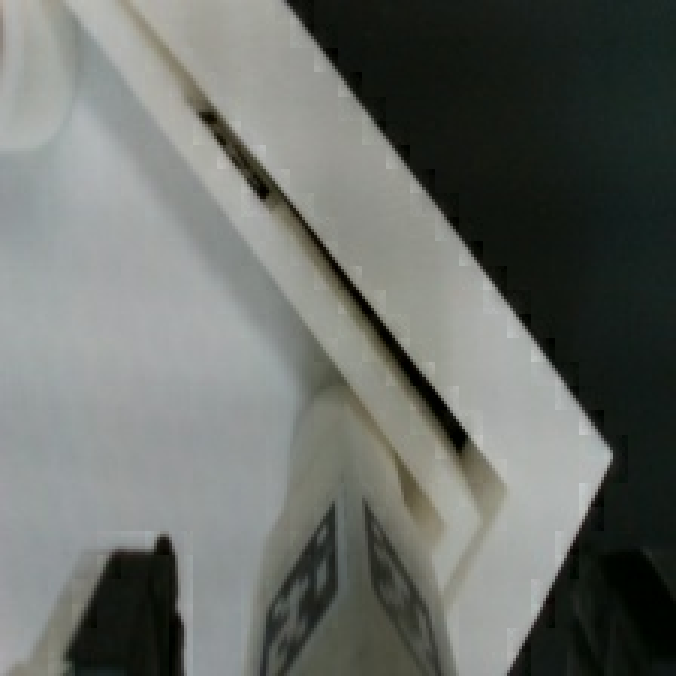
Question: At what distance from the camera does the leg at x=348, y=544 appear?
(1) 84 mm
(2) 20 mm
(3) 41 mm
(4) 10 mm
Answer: (1) 84 mm

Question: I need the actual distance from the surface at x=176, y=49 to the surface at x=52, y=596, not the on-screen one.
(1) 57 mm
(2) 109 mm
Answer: (2) 109 mm

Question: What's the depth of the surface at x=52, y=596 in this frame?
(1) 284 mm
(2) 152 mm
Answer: (2) 152 mm

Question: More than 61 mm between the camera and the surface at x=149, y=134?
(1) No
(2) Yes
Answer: (2) Yes

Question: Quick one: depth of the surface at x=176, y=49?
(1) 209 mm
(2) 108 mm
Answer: (2) 108 mm

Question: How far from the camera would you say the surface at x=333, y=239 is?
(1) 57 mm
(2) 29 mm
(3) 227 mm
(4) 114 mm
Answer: (4) 114 mm

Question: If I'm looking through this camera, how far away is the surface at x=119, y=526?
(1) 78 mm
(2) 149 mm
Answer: (2) 149 mm

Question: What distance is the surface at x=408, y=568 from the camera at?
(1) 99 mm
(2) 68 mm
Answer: (1) 99 mm

